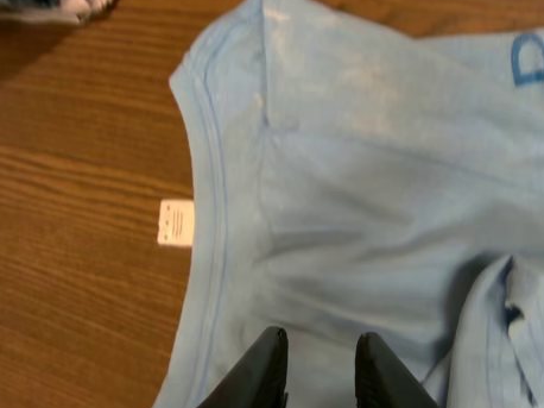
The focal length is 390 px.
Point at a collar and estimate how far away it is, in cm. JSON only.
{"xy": [210, 175], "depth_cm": 21.9}
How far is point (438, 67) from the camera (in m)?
0.196
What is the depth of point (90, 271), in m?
0.234
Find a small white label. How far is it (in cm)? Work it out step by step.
Pixel: (175, 223)
Edge pixels: (175, 246), (178, 199)
Span in pixels = √((178 - 175)² + (246 - 199)²) = 47 px
Actual span ≈ 2.8 cm
Depth = focal length · actual span / span in pixels = 390 · 2.8 / 47 = 23.2 cm
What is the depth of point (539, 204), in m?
0.187
